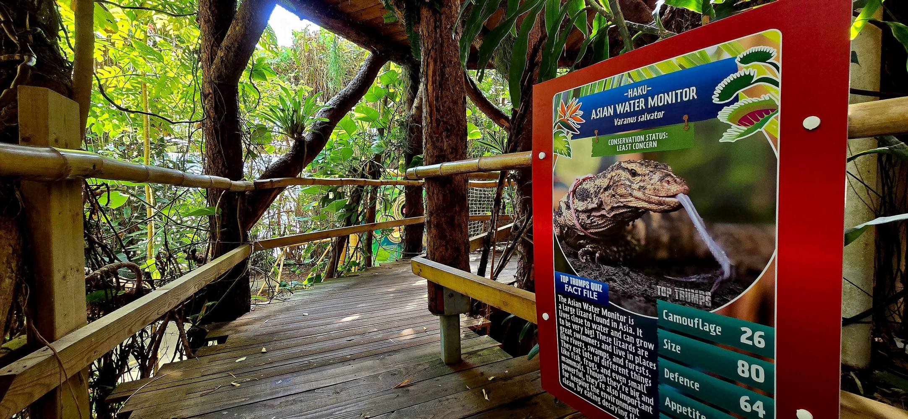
From the yellow bamboo pole near 148,185 to the curved tree branch near 311,139 it is 4 feet.
